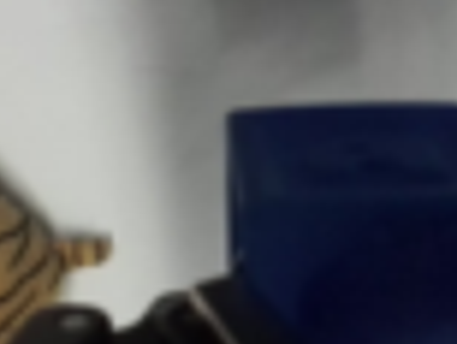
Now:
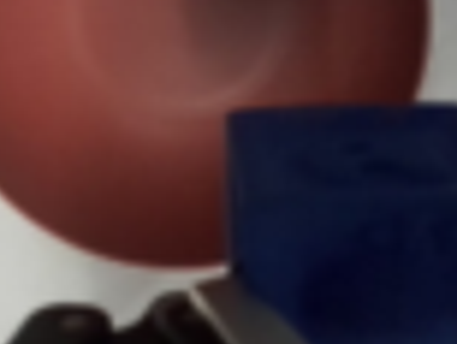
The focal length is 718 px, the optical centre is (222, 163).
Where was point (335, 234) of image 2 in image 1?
moved
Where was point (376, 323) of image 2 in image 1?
moved
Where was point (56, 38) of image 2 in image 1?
out of view
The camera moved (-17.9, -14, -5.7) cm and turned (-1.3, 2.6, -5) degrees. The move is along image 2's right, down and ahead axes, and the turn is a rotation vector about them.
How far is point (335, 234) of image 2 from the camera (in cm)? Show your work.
In image 1: it moved, so can't triangulate
Estimated depth ≈ 11.5 cm
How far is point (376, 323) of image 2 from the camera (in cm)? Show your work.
In image 1: it moved, so can't triangulate
Estimated depth ≈ 12.1 cm
